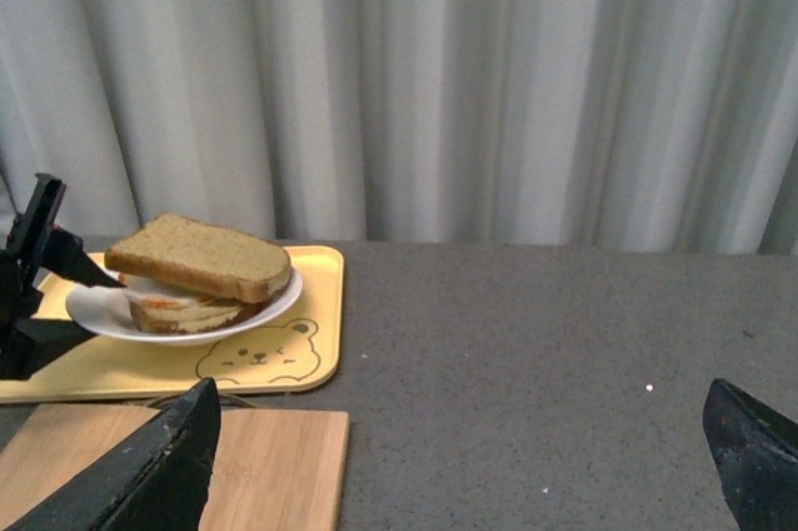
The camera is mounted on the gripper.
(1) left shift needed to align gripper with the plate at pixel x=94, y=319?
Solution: yes
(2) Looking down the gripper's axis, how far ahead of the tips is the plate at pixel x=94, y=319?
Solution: Around 30.7 centimetres to go.
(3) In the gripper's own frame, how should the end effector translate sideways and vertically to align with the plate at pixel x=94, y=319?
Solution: Move the gripper 25.5 centimetres left and 20.6 centimetres down.
